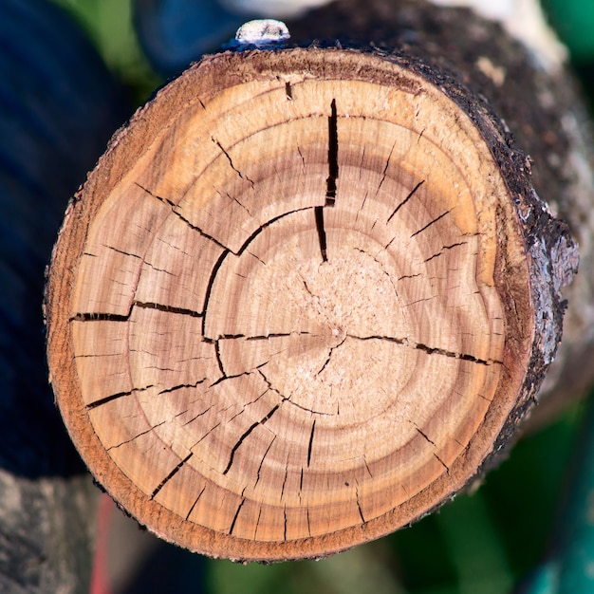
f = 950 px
**Please check if the tree log located at 301,302's width goes beyond 20 cm. Return a boolean.**
False

**What's the depth to the tree log located at 301,302?**
Around 24.8 cm

